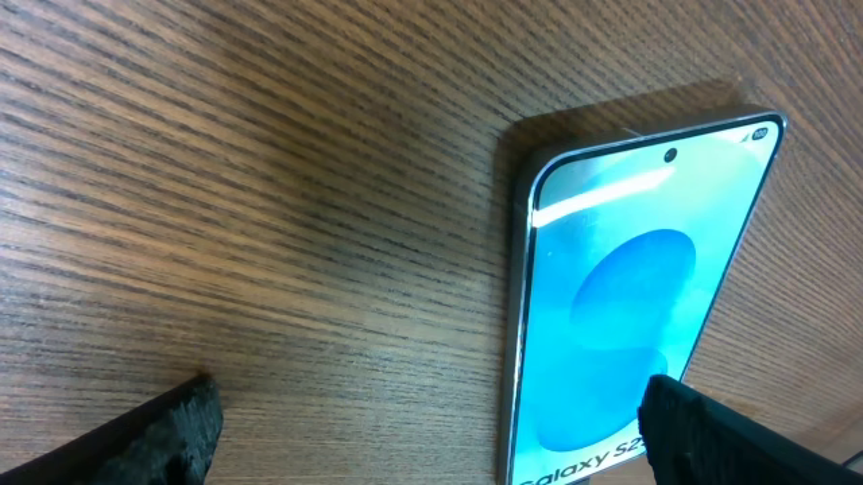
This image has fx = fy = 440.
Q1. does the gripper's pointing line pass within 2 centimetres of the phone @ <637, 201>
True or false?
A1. false

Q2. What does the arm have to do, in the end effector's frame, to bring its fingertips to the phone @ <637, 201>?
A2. 4.9 centimetres right / 3.6 centimetres up / 2.6 centimetres forward

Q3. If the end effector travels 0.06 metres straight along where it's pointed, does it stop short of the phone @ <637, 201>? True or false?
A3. false

